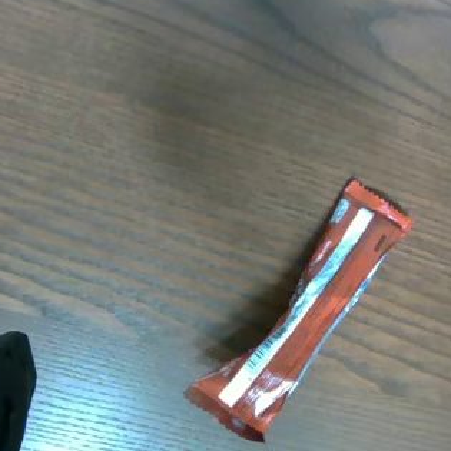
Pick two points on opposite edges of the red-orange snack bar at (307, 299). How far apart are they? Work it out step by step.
Real size ≈ 17.2 cm
Endpoints: (221, 420), (381, 197)
Apparent size = √((381 - 221)² + (420 - 197)²) = 274 px
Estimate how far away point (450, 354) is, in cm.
31.9
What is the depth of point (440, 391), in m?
0.314
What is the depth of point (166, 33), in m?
0.313
